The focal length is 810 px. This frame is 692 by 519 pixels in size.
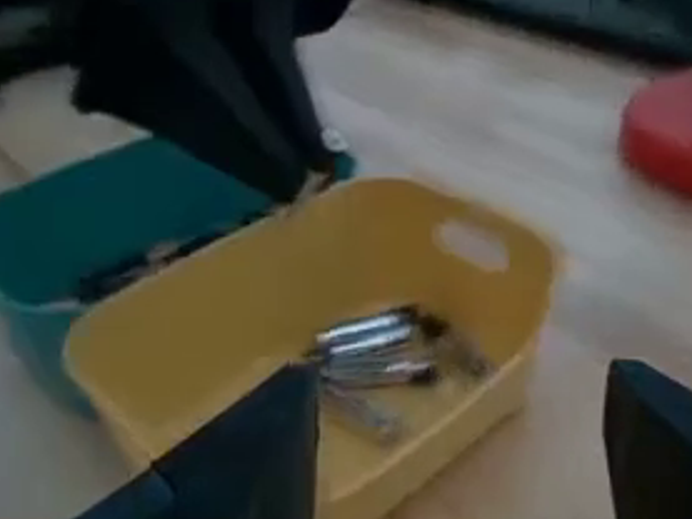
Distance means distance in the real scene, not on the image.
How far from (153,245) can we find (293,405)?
30.9 centimetres

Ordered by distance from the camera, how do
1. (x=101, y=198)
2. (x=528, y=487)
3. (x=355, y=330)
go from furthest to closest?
(x=101, y=198), (x=355, y=330), (x=528, y=487)

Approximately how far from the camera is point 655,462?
0.09m

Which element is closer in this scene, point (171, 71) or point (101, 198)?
point (171, 71)

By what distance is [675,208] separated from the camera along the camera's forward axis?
0.41m

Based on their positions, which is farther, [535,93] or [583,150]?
[535,93]

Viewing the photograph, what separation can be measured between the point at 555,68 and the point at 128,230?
343 mm

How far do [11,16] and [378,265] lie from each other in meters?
0.17

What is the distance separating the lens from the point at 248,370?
31.2 centimetres

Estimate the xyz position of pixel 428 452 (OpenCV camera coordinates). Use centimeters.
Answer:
(2.5, 5.8, 24.5)

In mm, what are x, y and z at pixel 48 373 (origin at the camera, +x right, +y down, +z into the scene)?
(-108, 41, 300)

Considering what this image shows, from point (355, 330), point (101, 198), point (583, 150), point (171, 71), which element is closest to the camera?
point (171, 71)

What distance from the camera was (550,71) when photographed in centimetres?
57.4

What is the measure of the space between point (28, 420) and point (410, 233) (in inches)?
6.41

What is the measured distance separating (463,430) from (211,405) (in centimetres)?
9.7

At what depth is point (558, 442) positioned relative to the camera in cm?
28.5

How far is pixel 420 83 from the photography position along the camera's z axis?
56.6 cm

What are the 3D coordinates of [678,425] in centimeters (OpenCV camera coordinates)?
(3.4, 1.7, 8.2)

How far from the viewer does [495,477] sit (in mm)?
275

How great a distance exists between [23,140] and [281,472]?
500 mm

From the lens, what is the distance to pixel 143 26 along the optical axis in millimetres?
237

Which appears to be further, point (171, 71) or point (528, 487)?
point (528, 487)

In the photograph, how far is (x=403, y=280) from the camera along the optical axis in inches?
13.08
